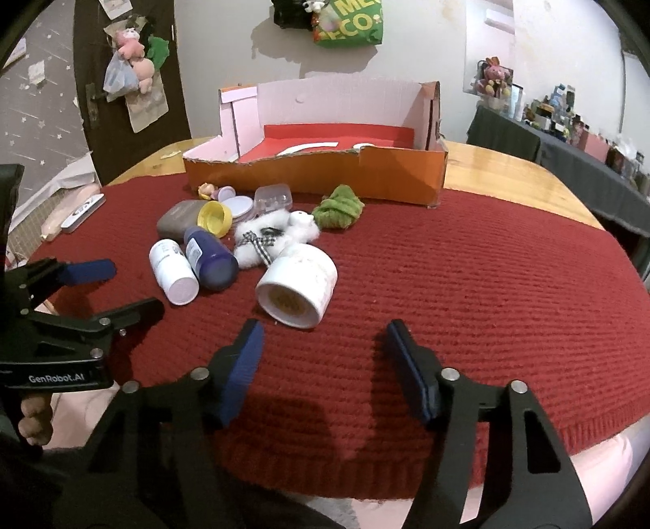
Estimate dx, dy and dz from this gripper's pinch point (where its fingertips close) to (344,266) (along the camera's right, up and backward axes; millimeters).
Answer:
(13, 32, -35)

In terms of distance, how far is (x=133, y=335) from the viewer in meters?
0.12

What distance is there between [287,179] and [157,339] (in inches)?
6.78

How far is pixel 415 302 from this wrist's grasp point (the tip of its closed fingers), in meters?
0.06

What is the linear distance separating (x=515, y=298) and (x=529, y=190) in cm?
26.2

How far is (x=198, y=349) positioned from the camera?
12.0cm

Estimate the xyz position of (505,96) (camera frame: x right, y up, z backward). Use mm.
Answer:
(868, 775, -758)

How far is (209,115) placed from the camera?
1.37 meters

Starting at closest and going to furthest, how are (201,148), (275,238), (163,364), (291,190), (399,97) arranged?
(163,364)
(275,238)
(291,190)
(201,148)
(399,97)

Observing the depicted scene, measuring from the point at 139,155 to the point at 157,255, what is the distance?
1.48 metres

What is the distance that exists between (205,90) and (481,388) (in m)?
1.85

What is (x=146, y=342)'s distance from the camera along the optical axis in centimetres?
12.1

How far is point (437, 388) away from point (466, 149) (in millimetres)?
473

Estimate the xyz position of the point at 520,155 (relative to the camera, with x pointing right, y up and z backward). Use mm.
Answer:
(700, 369, -628)

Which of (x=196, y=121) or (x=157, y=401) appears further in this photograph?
(x=196, y=121)

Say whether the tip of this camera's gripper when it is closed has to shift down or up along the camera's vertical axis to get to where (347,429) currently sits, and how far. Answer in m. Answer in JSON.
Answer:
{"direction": "down", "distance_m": 0.036}

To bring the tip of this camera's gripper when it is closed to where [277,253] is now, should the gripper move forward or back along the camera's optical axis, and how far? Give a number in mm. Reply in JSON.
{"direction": "forward", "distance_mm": 29}

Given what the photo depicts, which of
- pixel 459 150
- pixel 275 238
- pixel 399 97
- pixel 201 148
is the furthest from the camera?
pixel 459 150

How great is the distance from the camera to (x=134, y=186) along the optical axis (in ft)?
1.08

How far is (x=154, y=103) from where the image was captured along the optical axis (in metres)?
1.05

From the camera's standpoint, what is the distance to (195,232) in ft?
0.53

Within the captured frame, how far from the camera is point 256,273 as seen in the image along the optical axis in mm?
163

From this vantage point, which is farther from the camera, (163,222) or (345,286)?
(163,222)

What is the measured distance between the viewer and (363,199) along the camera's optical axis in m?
0.23

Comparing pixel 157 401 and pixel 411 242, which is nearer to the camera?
pixel 157 401

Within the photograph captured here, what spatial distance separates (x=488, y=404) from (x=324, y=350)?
0.268 feet

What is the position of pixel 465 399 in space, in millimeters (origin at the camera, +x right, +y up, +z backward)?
(43, -42, -58)
